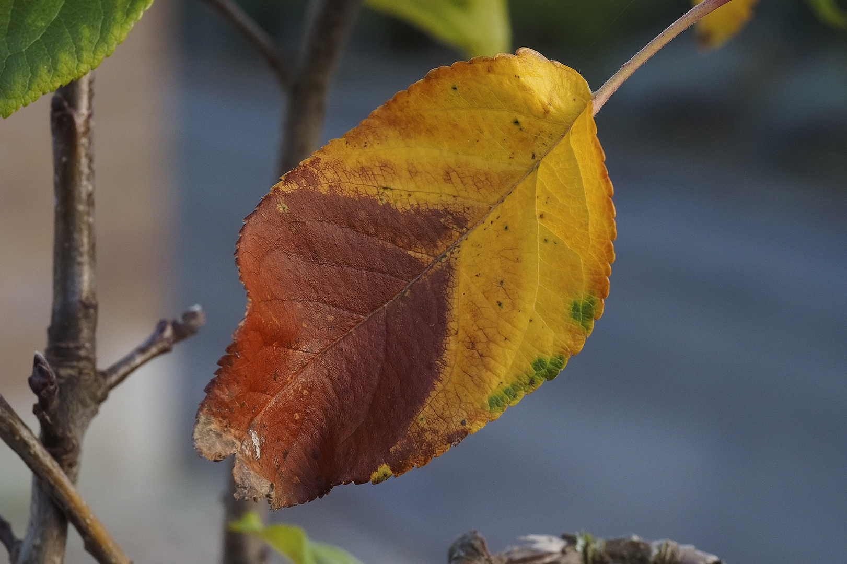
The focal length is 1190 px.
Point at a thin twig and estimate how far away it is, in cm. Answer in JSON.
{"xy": [155, 345], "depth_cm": 23.4}
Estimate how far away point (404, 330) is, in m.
0.172
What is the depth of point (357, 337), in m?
0.169
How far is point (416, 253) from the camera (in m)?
0.172
